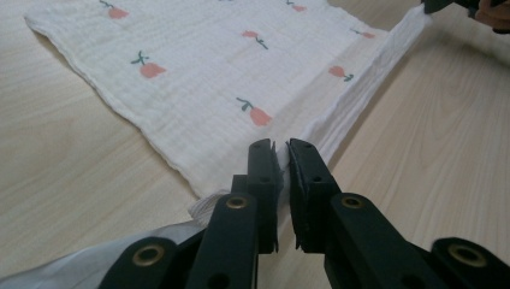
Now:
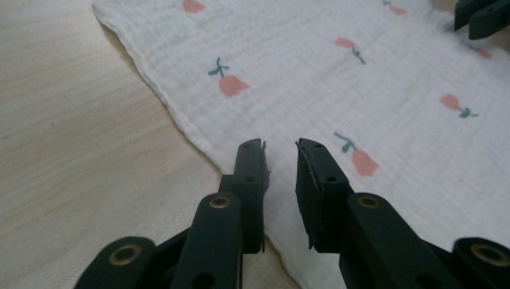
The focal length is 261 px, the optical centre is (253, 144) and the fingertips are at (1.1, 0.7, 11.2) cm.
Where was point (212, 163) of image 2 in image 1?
[134, 125]
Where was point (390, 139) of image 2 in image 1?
[283, 100]
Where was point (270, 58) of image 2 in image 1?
[185, 49]
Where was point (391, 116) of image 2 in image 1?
[286, 84]
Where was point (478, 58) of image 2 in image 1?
[362, 39]
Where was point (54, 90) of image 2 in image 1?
out of view
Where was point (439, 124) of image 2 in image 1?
[326, 87]
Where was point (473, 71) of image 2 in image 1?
[357, 49]
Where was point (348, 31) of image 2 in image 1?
[254, 26]
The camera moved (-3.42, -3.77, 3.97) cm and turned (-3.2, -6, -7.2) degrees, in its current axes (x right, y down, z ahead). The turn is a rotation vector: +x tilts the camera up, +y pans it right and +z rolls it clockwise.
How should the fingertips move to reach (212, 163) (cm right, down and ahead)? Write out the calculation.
In image 1: (134, 125)
Lens distortion: small
Corrected for the turn = (134, 125) rotated by (3.2, 6, 7.2) degrees = (169, 99)
Shift in y = 99 - 163 = -64 px
Pixels from centre = 99 - 144 = -45 px
Depth = (focal length · move down - pixels from centre · move ahead) / shift = (261 · (-3.77) - (-45) · 3.97) / (-64) = (-983.97 - (-178.65)) / (-64) = -805.32 / (-64) = 12.6 cm
Right of the camera = (x - centre x) · depth / focal length = (212 - 253) · 12.6 / 261 = -2.0 cm
Down from the camera = (y - centre y) · depth / focal length = (163 - 144) · 12.6 / 261 = 0.9 cm
From the fingertips = (right, down, depth) - fingertips = (-2.0, 0.9, 12.6) - (1.1, 0.7, 11.2) = (-3.1, 0.2, 1.4) cm
Between the fingers? maybe
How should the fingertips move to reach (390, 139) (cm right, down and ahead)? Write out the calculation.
In image 1: (283, 100)
Lens distortion: small
Corrected for the turn = (283, 100) rotated by (3.2, 6, 7.2) degrees = (318, 90)
Shift in x = 318 - 390 = -72 px
Pixels from centre = 318 - 253 = 65 px
Depth = (focal length · move right - pixels from centre · move ahead) / shift = (261 · (-3.42) - 65 · 3.97) / (-72) = (-892.62 - 258.05) / (-72) = -1150.67 / (-72) = 16.0 cm
Right of the camera = (x - centre x) · depth / focal length = (390 - 253) · 16.0 / 261 = 8.4 cm
Down from the camera = (y - centre y) · depth / focal length = (139 - 144) · 16.0 / 261 = -0.3 cm
From the fingertips = (right, down, depth) - fingertips = (8.4, -0.3, 16.0) - (1.1, 0.7, 11.2) = (7.3, -1.0, 4.8) cm
Between the fingers? no
